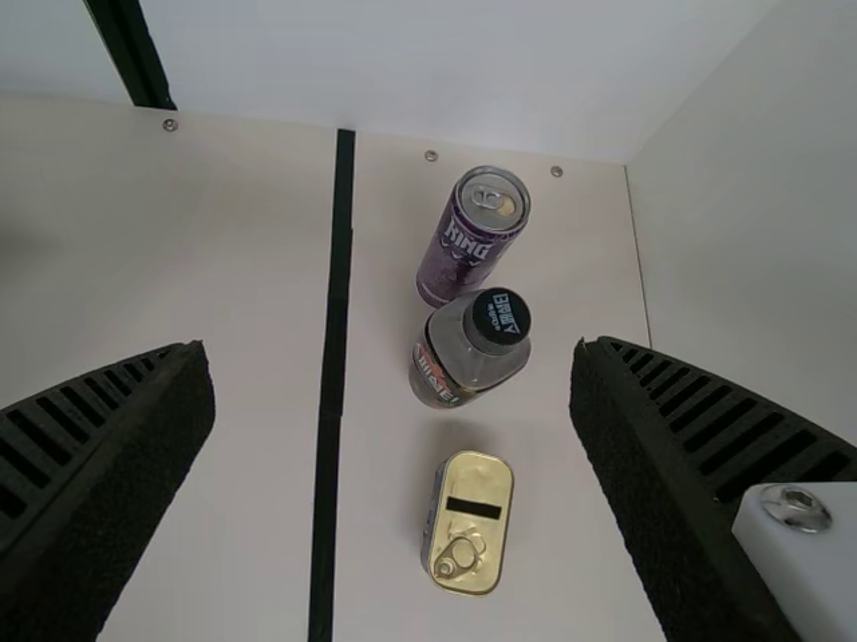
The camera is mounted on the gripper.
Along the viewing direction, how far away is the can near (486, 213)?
36.3 cm.
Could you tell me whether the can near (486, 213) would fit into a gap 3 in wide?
Yes.
